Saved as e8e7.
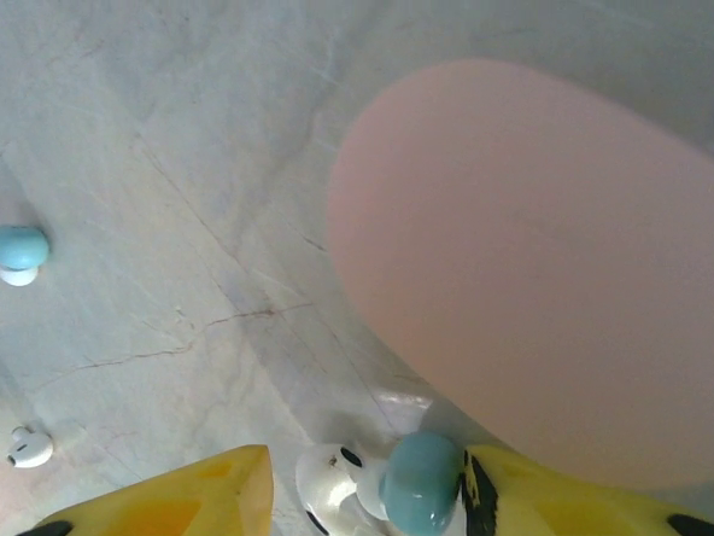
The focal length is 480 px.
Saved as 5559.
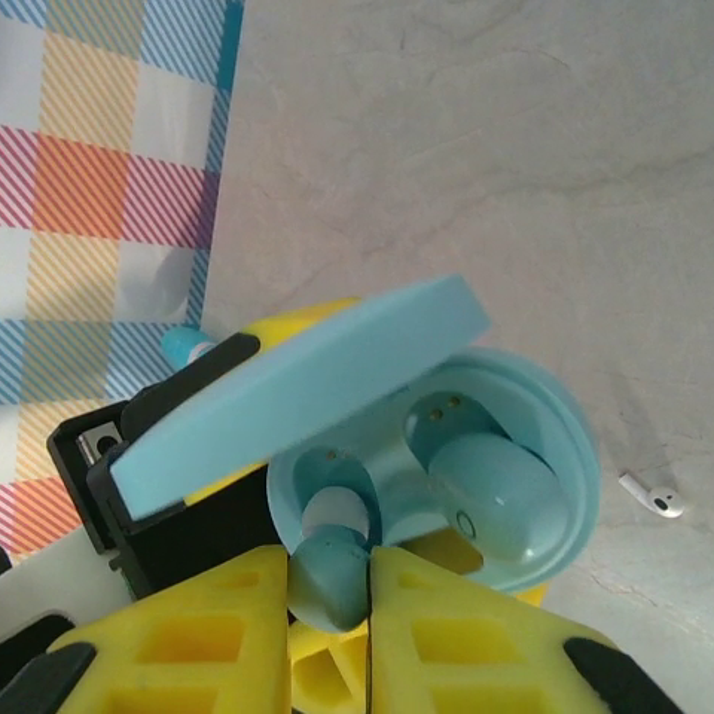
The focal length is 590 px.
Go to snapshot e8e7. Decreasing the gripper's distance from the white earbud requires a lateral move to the left.
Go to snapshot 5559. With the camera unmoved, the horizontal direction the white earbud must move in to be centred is left.
